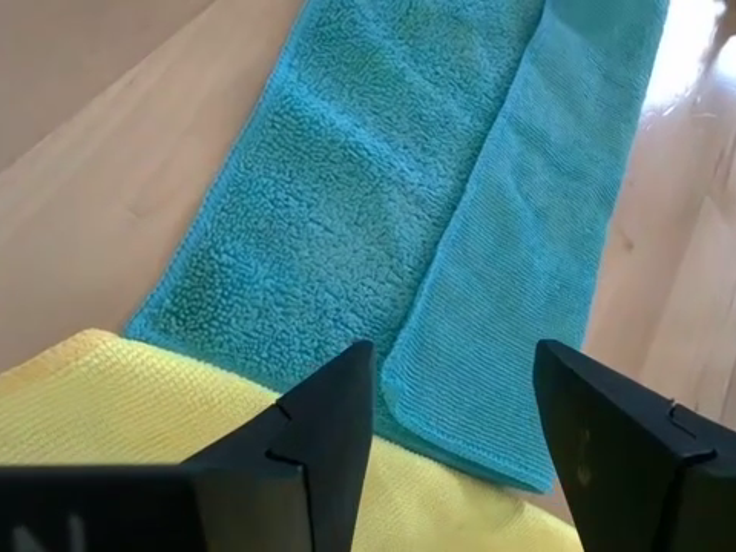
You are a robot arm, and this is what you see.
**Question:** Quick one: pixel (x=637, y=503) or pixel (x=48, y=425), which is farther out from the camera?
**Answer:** That's pixel (x=48, y=425).

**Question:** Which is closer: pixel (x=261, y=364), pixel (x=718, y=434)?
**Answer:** The closer one is pixel (x=718, y=434).

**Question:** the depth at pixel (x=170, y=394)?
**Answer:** Estimated at 0.150 meters.

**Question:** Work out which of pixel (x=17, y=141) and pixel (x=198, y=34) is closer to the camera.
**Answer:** Pixel (x=17, y=141) is nearer.

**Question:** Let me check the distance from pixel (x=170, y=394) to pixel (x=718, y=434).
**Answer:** It comes to 0.138 meters.

